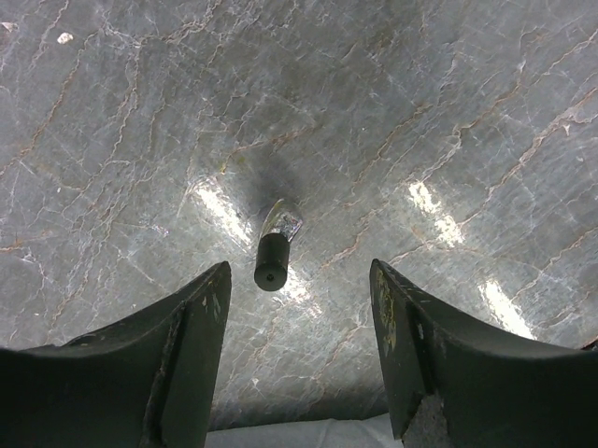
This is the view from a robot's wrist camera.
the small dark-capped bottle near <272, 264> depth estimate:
156 mm
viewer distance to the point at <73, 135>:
200 mm
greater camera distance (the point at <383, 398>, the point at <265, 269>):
The point at <383, 398>
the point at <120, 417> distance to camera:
62 mm
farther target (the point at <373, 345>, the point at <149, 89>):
The point at <373, 345>
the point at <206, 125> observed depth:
201 mm
